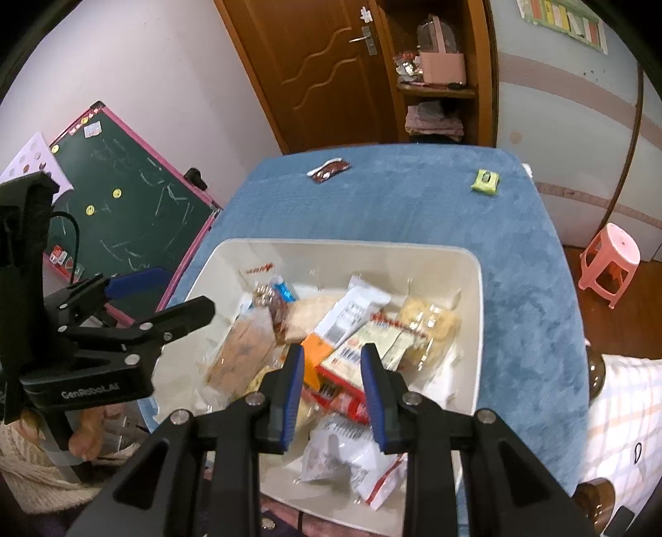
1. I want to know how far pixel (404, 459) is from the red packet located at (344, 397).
~3.0 inches
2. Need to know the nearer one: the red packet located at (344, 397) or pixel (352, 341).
The red packet located at (344, 397)
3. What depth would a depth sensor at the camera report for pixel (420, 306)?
~9.9 inches
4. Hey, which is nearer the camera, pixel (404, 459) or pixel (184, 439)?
Pixel (184, 439)
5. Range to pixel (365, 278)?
~11.3 inches
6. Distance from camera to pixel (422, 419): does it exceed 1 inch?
Yes
